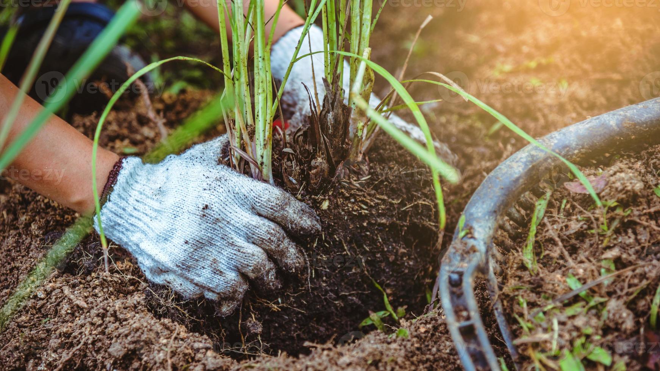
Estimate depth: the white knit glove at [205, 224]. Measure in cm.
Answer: About 37.7 cm.
